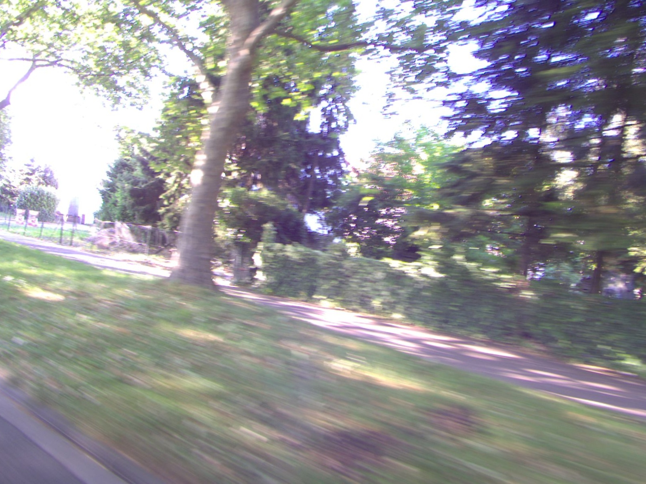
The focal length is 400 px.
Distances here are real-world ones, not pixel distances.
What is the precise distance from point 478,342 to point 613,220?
12.7 ft

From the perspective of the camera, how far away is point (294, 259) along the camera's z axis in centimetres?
1259

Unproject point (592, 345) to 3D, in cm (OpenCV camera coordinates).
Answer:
(594, 220, 856)

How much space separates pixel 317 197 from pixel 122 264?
9593 millimetres

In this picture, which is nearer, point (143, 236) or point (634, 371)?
point (634, 371)

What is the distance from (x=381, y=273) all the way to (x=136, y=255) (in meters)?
13.0

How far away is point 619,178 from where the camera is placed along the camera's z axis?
7.59 m

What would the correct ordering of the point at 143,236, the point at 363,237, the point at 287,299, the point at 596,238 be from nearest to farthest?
the point at 596,238
the point at 287,299
the point at 363,237
the point at 143,236

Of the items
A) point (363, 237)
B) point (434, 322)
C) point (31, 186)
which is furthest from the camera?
point (31, 186)

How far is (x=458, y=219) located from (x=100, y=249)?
1860 centimetres

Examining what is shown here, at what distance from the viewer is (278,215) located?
13.8 m

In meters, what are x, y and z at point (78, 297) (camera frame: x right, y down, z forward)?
(-3.89, 0.85, 6.44)

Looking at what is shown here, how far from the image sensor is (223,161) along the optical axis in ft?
26.1

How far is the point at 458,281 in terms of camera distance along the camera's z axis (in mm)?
10011

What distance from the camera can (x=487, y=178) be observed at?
939 cm

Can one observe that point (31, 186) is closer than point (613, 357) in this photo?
No

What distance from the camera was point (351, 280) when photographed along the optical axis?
11.8 metres

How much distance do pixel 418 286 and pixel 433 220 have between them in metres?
1.90

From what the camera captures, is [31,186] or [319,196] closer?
[319,196]

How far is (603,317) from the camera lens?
8455 mm

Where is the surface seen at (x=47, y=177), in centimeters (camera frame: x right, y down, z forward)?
(-3252, -737, 4830)

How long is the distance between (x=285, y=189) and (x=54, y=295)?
1314 centimetres

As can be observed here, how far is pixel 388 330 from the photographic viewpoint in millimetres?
9522
